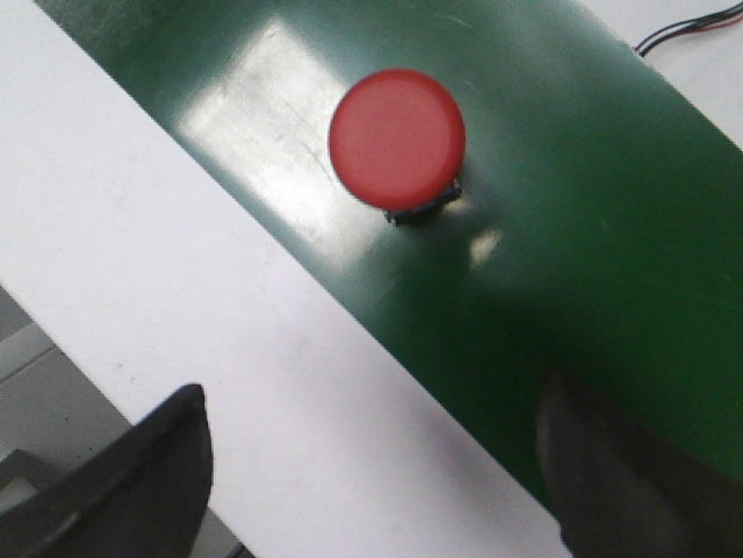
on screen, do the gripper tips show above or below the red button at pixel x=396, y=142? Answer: Below.
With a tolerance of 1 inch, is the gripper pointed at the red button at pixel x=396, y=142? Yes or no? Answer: No.
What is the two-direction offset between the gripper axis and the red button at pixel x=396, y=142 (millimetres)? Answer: 4 millimetres to the right / 50 millimetres up.
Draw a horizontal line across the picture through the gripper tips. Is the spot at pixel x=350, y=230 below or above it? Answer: Above.
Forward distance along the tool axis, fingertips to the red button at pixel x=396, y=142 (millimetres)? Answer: 41 millimetres.
